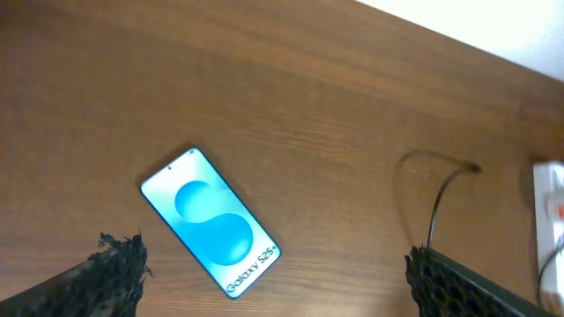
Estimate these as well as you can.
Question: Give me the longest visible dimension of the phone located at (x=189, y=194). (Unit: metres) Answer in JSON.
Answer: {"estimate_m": 0.157}

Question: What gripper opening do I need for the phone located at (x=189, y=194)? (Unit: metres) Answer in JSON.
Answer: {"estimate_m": 0.074}

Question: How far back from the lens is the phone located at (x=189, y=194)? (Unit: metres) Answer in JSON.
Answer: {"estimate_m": 0.308}

